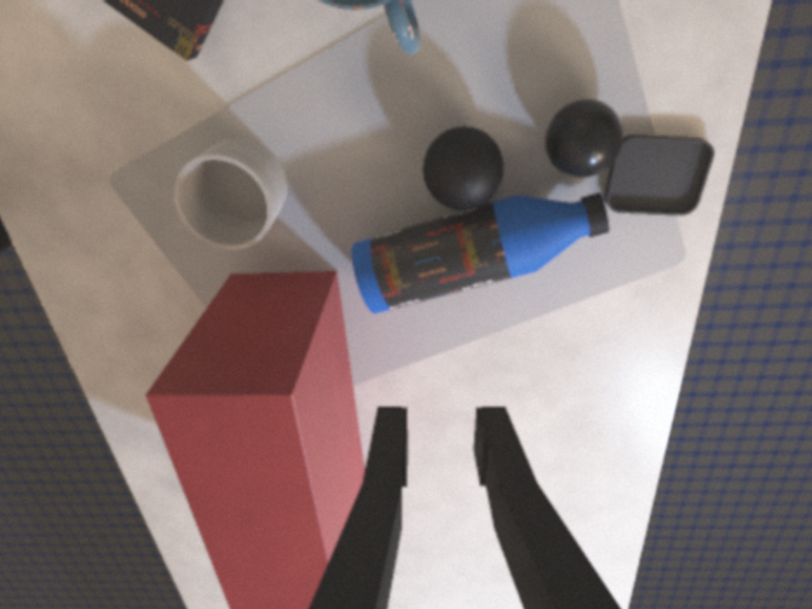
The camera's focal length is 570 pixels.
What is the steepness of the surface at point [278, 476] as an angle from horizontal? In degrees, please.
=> ~0°
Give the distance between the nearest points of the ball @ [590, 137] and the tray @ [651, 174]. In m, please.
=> ~0.010 m
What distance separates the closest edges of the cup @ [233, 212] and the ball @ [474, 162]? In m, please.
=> ~0.106 m
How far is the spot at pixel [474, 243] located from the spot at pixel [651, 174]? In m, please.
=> ~0.144 m
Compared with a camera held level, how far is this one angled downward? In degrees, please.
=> ~60°
